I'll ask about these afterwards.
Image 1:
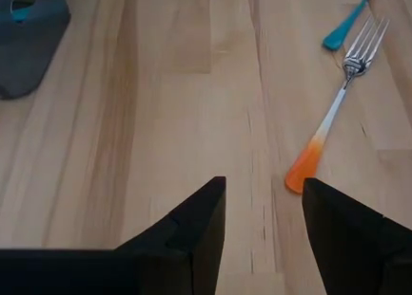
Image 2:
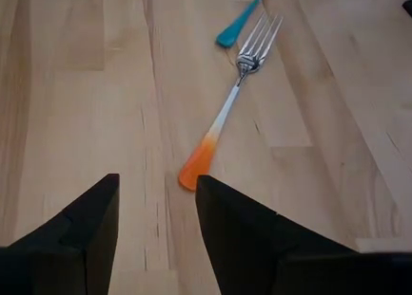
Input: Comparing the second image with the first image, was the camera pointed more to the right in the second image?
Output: yes
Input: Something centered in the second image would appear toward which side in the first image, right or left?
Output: right
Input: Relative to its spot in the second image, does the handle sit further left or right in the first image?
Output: right
